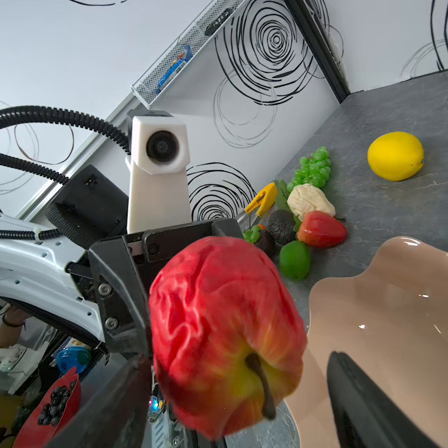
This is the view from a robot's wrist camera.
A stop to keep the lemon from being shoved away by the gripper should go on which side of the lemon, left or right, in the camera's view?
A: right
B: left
A
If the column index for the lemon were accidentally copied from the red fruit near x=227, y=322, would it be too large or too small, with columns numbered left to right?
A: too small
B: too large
A
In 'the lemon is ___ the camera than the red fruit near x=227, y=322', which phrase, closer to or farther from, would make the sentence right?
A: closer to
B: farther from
B
